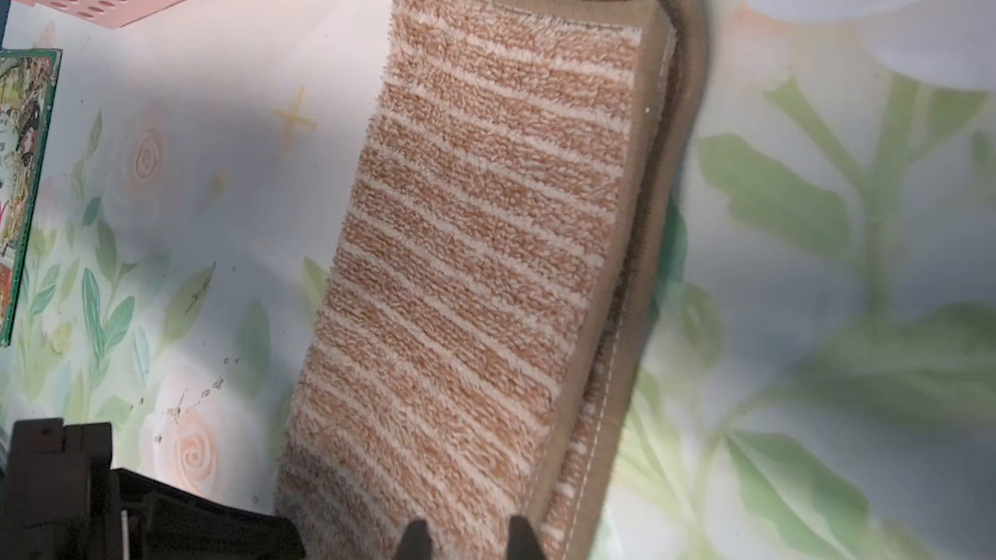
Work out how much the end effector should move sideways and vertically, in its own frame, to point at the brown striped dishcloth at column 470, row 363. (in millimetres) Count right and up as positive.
5, -29
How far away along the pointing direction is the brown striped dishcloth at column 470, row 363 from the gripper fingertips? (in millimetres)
83
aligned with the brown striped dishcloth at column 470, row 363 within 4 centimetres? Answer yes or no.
yes
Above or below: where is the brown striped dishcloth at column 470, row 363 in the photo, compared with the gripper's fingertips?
above
